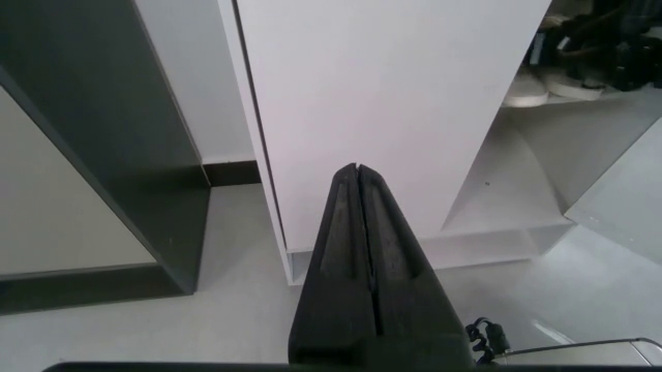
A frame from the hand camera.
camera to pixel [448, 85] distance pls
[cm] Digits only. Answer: 35.8
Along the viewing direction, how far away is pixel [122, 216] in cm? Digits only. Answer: 46.7
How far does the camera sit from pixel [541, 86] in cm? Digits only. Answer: 41.8
